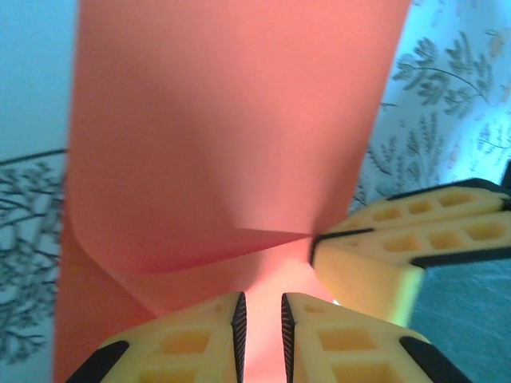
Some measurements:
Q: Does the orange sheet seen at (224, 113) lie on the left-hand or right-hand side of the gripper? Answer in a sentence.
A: In this image, the orange sheet seen at (224, 113) sits on the gripper's left.
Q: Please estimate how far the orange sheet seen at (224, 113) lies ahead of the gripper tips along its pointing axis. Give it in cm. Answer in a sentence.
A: The fingertips would come level with the orange sheet seen at (224, 113) after a forward move of 1.1 centimeters.
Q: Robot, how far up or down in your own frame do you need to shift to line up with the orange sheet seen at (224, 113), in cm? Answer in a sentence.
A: In the gripper's frame, the orange sheet seen at (224, 113) sits relative to its pointing line, up or down, at 5.5 centimeters up.
